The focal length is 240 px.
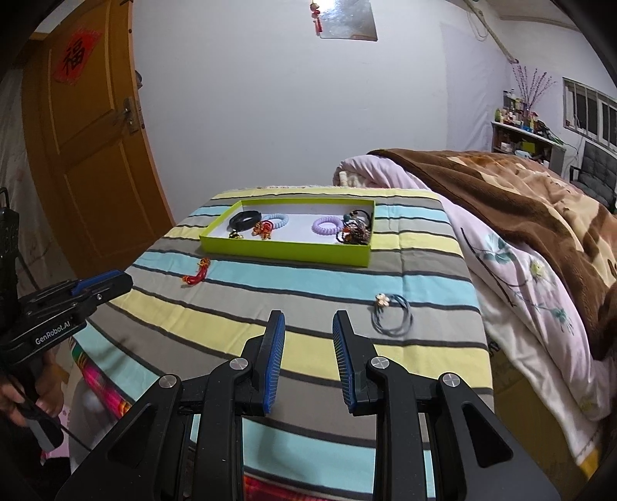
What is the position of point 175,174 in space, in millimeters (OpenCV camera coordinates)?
(-812, -520, 1240)

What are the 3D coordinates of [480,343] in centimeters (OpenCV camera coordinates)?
(18.0, 8.7, 18.4)

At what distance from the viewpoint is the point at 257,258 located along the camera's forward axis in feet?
1.161

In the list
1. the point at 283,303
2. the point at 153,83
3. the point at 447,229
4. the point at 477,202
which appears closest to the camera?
the point at 283,303

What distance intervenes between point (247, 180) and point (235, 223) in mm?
1080

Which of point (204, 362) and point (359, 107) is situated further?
point (359, 107)

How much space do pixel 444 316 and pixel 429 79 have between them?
1825 mm

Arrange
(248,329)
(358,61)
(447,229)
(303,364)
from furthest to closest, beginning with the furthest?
(358,61) → (447,229) → (248,329) → (303,364)

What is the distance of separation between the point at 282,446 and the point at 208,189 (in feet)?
4.816

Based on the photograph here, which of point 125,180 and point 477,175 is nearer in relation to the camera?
point 477,175

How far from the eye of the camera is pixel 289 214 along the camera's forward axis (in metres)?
0.463

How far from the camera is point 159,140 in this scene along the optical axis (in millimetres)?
1090

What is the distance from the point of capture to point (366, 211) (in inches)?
16.26

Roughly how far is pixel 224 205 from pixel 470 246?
57.7cm

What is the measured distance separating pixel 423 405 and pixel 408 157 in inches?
31.83

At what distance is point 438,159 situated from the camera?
665mm

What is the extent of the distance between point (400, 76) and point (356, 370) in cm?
177.3

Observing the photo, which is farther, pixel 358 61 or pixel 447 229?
pixel 358 61

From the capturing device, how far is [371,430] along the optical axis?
0.146 metres

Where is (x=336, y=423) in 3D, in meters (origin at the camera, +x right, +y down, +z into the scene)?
(0.024, 0.132, 0.156)

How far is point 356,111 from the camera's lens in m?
1.265

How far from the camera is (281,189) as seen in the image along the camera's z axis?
0.586m

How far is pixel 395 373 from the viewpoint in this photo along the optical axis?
70mm
